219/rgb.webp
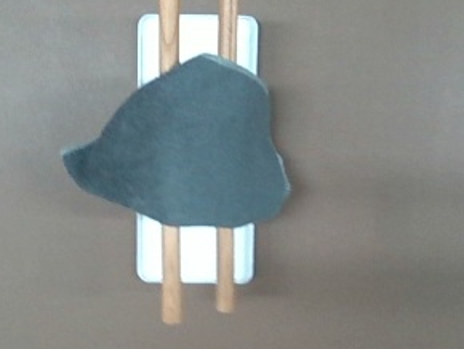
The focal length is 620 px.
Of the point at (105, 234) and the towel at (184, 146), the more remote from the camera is the point at (105, 234).
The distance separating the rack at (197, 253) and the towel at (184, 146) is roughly 15.4 cm.
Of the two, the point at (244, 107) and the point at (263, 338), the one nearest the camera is the point at (244, 107).
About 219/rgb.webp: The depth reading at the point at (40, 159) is 56.8 cm.
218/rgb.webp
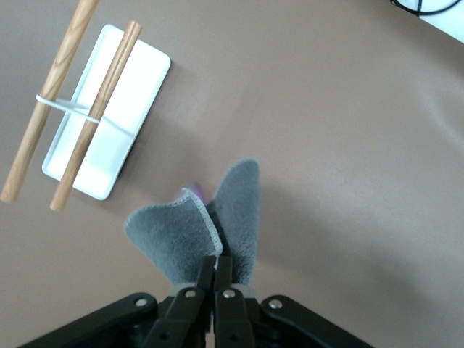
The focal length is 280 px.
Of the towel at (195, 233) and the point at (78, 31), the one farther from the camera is the point at (78, 31).
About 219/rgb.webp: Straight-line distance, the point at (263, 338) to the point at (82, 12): 34.3 cm.
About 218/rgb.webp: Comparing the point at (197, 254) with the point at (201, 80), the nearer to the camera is the point at (197, 254).
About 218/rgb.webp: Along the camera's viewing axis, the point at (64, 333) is 9.2 cm out.
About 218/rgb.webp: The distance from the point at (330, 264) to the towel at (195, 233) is 36.1 cm.
